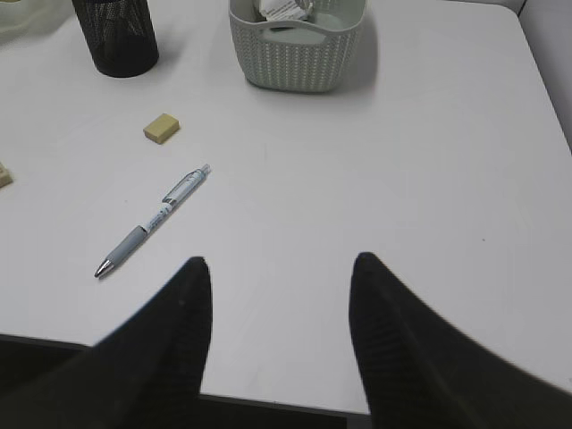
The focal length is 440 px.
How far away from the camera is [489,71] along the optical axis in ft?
1.801

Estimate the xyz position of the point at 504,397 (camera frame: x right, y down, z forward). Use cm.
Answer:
(3.0, 2.7, 6.1)

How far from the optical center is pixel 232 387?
32.1cm

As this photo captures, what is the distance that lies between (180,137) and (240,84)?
107mm

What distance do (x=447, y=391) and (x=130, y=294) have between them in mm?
340

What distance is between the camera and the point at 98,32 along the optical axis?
0.491 meters

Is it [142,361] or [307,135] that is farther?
[307,135]

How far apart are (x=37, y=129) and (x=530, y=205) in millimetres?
511

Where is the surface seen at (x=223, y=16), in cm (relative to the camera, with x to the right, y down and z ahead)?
(-8.9, -25.2, 61.1)

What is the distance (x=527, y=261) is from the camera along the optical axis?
389mm

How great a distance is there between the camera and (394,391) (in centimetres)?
8.5

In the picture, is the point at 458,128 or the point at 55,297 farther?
the point at 458,128

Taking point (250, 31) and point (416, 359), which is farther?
point (250, 31)

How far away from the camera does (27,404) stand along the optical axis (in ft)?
0.198

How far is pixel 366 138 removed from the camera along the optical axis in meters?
0.477

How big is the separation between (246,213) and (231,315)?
100 mm

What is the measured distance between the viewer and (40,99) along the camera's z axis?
0.502m

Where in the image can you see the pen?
[153, 221]
